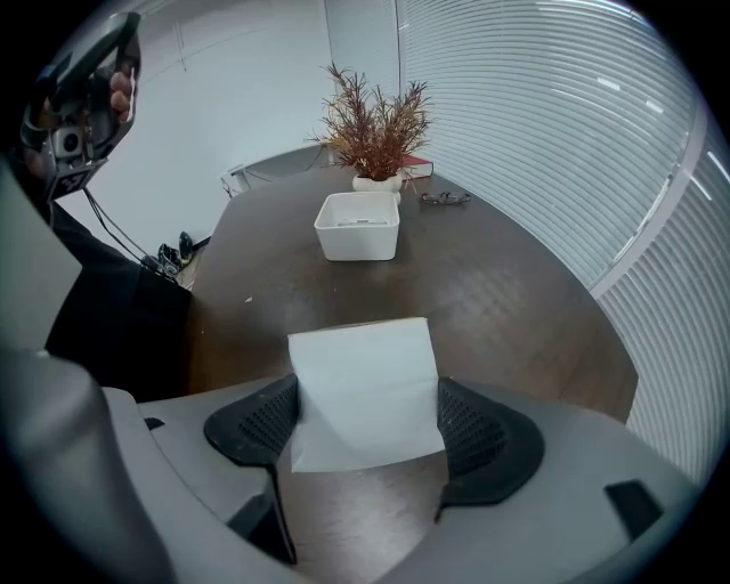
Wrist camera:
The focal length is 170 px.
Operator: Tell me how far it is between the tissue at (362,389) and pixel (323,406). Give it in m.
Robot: 0.023 metres
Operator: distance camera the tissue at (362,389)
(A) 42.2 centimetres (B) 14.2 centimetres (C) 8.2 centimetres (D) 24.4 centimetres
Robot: C
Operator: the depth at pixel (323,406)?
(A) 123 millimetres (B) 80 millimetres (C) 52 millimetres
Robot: B
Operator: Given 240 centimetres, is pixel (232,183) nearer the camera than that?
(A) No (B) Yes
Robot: B
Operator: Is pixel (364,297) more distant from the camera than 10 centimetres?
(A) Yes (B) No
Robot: A
